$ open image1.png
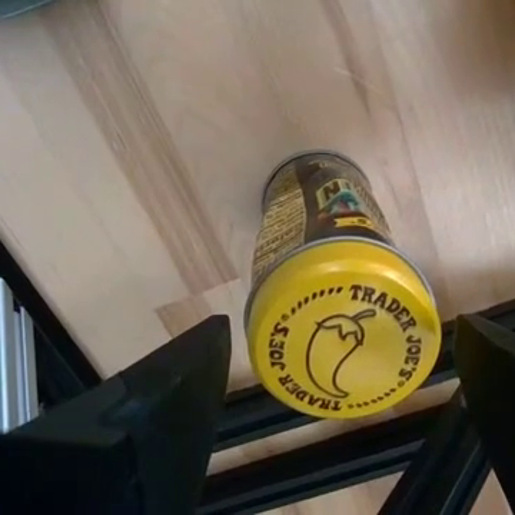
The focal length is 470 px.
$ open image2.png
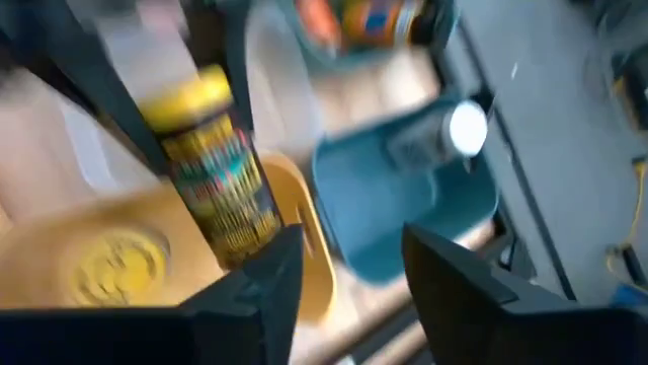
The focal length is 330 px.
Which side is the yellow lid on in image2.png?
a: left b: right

a: left

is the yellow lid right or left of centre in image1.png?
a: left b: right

b: right

